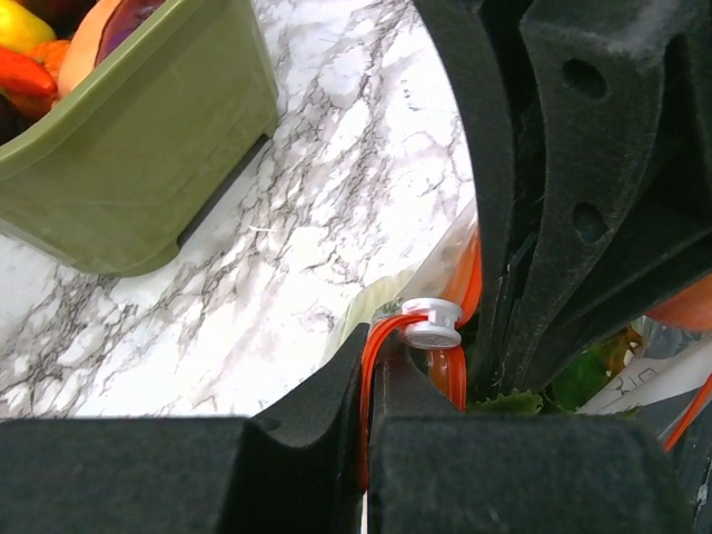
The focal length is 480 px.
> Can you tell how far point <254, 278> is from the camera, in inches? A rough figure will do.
15 in
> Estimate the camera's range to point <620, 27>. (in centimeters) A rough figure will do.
6 cm
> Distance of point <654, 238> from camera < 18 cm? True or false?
true
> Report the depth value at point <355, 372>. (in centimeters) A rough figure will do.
10 cm
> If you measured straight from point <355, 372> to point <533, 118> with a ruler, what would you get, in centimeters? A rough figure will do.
6 cm
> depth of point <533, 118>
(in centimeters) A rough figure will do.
9 cm
